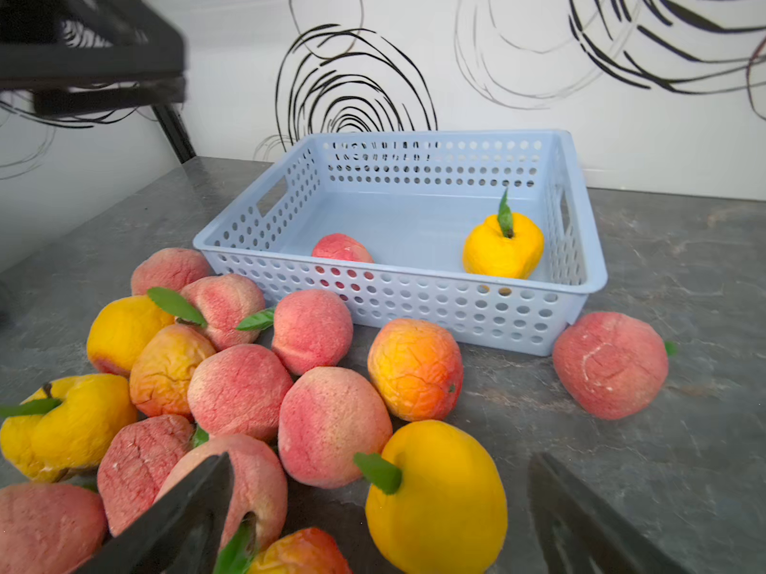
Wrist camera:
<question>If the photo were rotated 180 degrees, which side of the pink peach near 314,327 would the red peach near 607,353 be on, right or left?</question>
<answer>left</answer>
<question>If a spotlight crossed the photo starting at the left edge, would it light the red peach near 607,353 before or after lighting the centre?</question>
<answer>after</answer>
